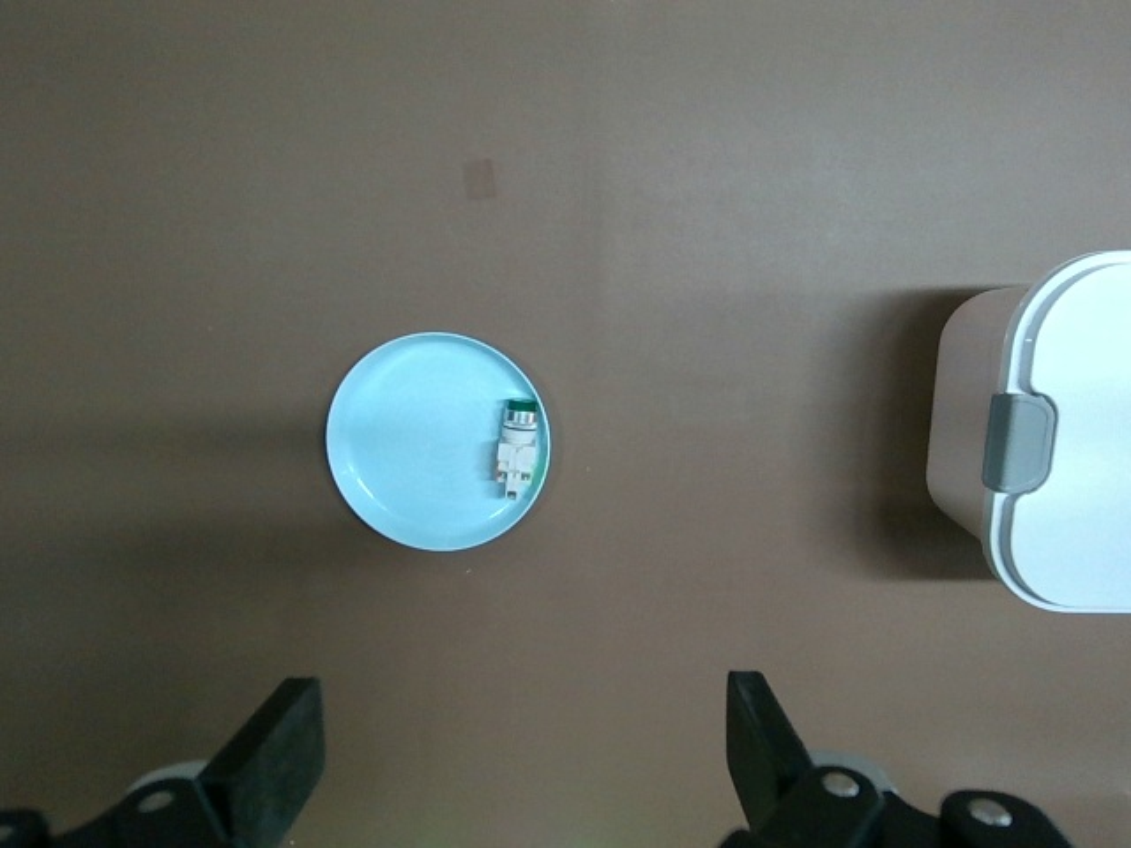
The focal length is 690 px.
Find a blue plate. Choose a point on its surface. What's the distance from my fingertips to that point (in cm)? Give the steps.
Where the fingertips would meet: pixel (528, 690), depth ≈ 16.4 cm
Blue plate: pixel (414, 423), depth ≈ 57.9 cm
Forward = object depth − fingertip depth = 57.9 − 16.4 = 41.5 cm
Right of the fingertips ≈ -12.2 cm
Down from the fingertips ≈ -6.9 cm
Straight-line distance = √(forward² + right² + down²) = √(41.5² + (-12.2)² + (-6.9)²) = 43.8 cm
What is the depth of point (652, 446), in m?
0.587
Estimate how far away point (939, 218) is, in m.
0.555
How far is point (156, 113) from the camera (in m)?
0.533
